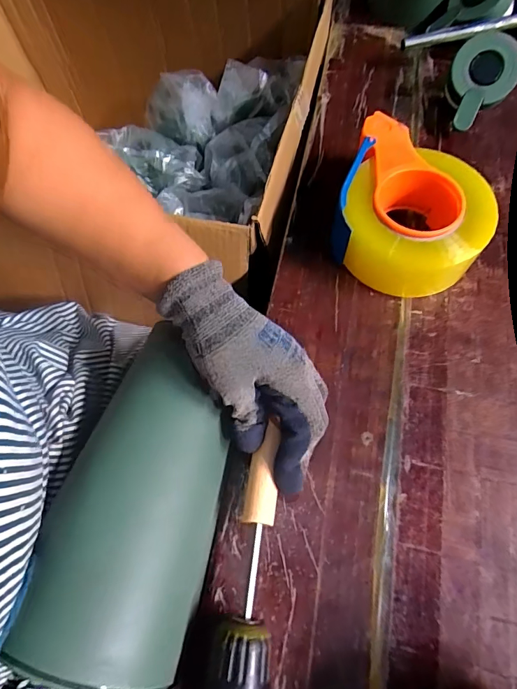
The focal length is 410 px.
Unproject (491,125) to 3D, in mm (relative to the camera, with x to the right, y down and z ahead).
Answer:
(278, -262, 486)

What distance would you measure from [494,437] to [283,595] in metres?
0.210

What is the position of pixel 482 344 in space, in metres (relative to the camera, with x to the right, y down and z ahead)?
(0.204, 0.000, 0.370)

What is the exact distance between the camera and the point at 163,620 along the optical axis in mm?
257

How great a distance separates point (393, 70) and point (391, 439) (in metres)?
0.490

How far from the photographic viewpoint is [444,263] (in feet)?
1.134

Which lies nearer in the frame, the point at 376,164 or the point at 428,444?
the point at 428,444

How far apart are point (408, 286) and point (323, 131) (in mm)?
236

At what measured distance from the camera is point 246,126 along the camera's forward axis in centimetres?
58.6

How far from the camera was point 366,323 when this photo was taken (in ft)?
1.246

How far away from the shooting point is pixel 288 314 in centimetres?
38.7

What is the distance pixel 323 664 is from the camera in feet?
0.911

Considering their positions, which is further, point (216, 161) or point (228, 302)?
point (216, 161)

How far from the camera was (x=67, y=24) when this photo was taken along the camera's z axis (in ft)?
2.644

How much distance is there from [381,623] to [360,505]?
0.255 ft

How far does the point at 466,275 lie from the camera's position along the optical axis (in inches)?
15.68

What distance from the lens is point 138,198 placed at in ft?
0.893

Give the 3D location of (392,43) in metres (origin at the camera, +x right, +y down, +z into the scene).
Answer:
(0.182, -0.409, 0.553)

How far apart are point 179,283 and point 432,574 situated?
27.6 centimetres

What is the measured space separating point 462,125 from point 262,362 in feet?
1.276

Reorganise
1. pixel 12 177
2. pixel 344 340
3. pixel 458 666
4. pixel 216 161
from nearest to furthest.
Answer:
pixel 12 177, pixel 458 666, pixel 344 340, pixel 216 161

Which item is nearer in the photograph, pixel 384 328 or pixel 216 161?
pixel 384 328

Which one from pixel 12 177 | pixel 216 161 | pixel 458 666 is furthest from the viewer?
pixel 216 161
